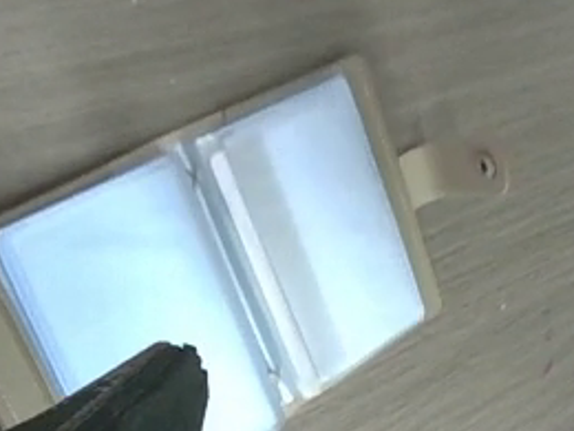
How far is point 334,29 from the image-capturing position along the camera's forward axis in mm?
305

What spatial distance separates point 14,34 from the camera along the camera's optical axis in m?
0.251

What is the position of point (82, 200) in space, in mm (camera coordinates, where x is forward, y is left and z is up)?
(251, 55, 4)

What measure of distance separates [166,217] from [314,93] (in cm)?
6.6

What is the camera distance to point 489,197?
1.146ft

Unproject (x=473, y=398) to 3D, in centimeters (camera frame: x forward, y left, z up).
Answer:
(34.9, -7.7, -7.6)

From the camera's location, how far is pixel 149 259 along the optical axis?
26.2 cm

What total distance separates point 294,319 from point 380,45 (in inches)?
4.09

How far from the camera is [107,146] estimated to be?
0.266 m

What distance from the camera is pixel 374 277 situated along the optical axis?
0.308m

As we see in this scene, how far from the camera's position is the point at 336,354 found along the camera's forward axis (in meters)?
0.300

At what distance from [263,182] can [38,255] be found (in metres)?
0.072

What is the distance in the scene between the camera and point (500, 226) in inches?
13.87

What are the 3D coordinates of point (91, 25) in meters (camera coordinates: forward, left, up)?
(0.262, 0.054, 0.054)

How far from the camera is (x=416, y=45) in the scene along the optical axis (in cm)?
32.4

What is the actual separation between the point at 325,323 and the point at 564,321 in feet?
0.452

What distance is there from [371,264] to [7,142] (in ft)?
0.406
